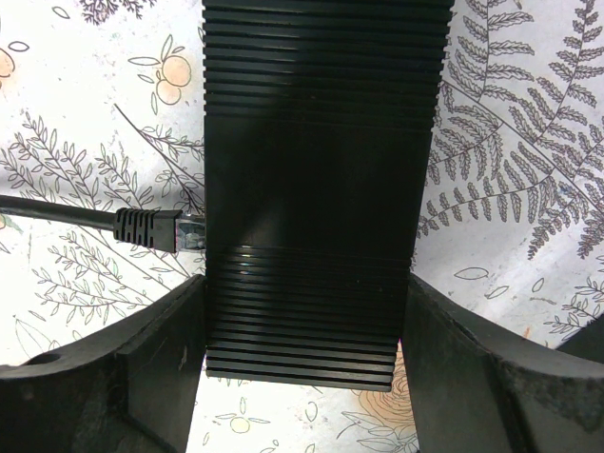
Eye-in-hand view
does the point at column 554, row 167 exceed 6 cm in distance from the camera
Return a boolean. true
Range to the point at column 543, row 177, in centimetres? 14.3 cm
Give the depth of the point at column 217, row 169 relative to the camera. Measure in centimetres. 12.3 cm
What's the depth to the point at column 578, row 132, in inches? 5.4 in
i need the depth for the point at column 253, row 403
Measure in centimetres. 18.0 cm
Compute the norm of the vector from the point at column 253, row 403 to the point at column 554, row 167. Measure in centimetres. 15.2 cm
